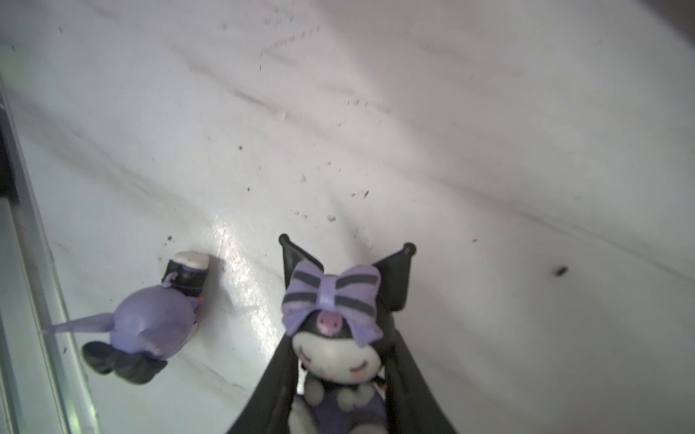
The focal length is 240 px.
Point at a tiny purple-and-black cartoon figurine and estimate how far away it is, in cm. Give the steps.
Location: (150, 326)
Edge pixels: (127, 297), (166, 364)
Apparent span = √((166 − 127)² + (364 − 297)²) = 78 px
True span ≈ 3.5 cm
Depth = focal length × true span ÷ apparent span = 240 × 3.5 ÷ 78 = 10.8 cm
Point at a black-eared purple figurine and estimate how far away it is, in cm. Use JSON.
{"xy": [344, 339], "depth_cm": 7.0}
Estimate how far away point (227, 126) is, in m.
0.167
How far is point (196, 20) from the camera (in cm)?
18.9
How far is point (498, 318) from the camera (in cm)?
12.9
